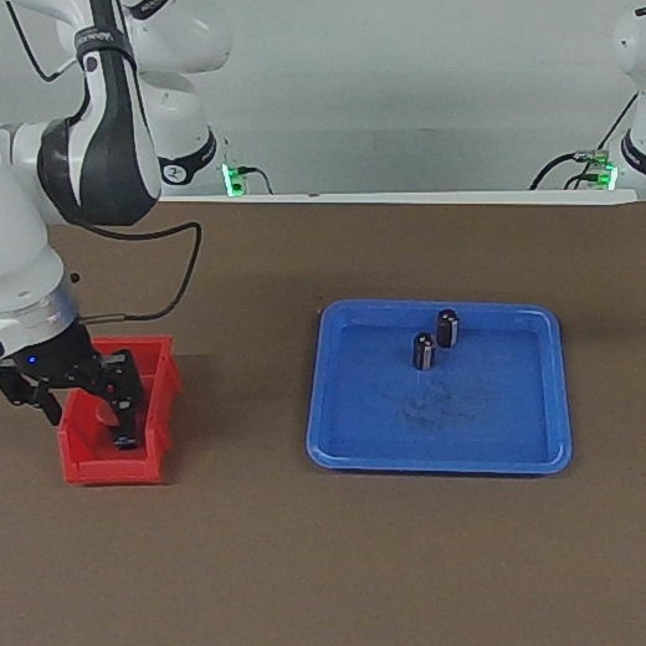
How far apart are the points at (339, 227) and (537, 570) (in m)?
0.610
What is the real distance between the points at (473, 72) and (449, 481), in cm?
115.2
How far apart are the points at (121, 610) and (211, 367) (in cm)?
33.5
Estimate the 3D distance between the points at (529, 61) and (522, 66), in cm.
2.0
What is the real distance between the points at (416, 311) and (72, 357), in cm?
48.4
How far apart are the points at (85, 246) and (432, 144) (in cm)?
101.6
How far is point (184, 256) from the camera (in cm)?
116.7
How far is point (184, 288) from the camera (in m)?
1.134
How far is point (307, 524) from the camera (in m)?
0.920
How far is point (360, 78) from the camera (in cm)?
176.7
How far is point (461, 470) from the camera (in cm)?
96.0
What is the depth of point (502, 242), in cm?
119.6
